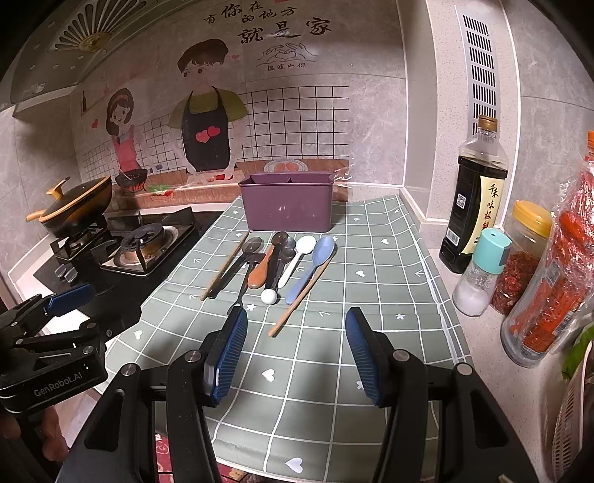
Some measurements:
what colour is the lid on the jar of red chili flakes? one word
Yellow
Does the soy sauce bottle at (473, 197) appear closer to the camera than the white spoon at (304, 245) in this picture?
Yep
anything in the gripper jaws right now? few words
No, the jaws are empty
What distance separates the salt shaker at (479, 275) from the camera (centimetres)?
The camera is 22.6 cm from the salt shaker at (479, 275).
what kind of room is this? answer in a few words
A kitchen
